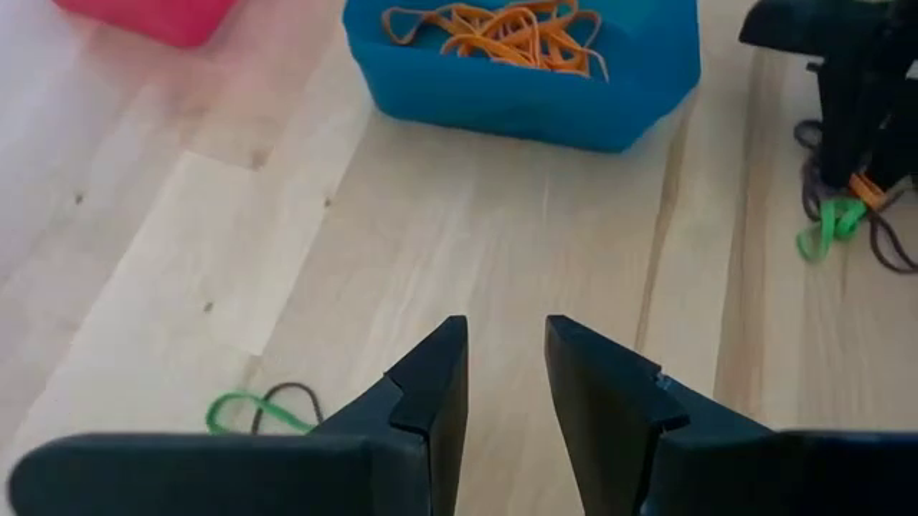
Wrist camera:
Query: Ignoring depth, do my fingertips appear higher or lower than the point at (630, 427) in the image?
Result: higher
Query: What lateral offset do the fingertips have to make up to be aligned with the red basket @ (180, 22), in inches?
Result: 7.2 inches left
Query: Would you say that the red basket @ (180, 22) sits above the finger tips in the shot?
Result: yes
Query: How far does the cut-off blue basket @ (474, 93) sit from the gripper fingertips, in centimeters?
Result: 18.1 centimeters
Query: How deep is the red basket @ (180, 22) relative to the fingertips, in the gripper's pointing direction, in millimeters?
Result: 214 millimeters
